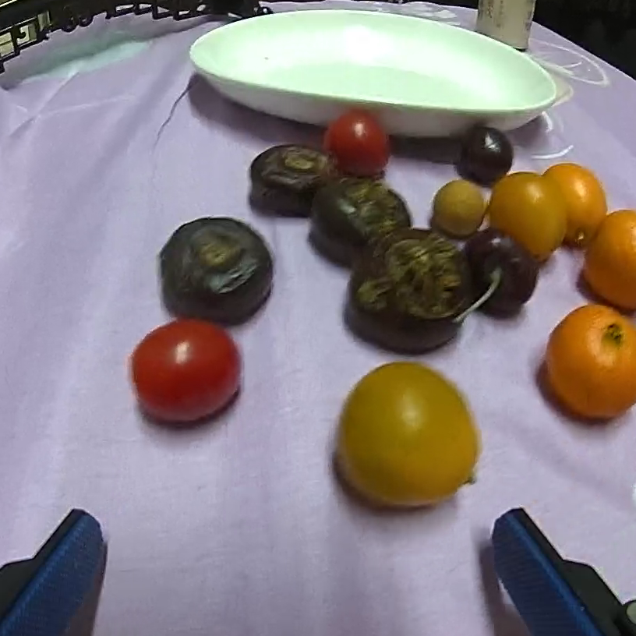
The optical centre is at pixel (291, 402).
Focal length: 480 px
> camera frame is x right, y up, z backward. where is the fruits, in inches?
(1.3, 1.3, -5.7)
